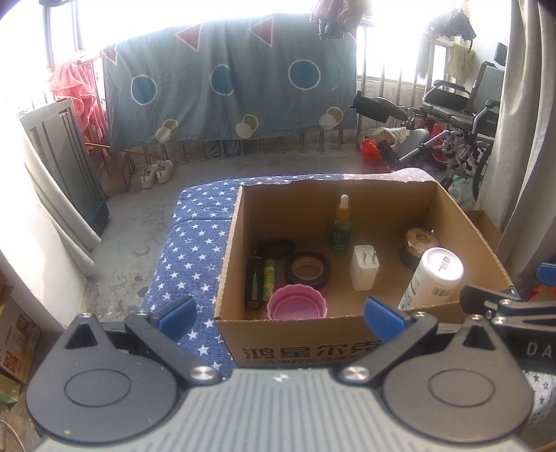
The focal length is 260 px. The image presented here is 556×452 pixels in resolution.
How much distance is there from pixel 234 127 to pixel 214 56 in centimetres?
55.6

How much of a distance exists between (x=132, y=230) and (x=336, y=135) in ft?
5.325

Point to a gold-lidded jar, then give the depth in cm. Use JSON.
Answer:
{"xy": [417, 245], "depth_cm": 39.3}

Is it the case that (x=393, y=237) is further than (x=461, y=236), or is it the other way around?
(x=393, y=237)

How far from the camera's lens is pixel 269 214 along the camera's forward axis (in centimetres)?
41.1

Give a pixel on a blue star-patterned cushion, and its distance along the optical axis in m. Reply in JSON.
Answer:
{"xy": [195, 243], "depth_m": 0.461}

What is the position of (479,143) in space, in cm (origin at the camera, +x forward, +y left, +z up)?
(107.2, -111.6, 53.1)

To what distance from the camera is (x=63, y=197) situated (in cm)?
82.3

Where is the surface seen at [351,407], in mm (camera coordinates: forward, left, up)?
(48, -16, -38)

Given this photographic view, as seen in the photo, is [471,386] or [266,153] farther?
[266,153]

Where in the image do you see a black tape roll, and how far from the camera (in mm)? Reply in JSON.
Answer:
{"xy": [308, 267], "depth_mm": 417}

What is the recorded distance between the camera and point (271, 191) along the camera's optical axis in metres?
0.385

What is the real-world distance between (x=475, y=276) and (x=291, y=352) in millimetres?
280

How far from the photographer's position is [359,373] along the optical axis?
0.199 feet

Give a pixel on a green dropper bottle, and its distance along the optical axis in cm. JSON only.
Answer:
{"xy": [341, 226], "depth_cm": 41.4}

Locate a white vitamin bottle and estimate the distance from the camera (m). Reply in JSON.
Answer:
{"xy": [434, 278], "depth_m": 0.259}

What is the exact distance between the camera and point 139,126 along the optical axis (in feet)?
5.234

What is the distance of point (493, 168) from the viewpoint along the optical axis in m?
0.960

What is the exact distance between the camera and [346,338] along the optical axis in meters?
0.234

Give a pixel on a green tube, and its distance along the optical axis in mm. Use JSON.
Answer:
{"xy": [268, 278], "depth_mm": 401}

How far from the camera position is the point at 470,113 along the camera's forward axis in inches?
51.19

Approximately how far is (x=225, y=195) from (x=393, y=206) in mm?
360
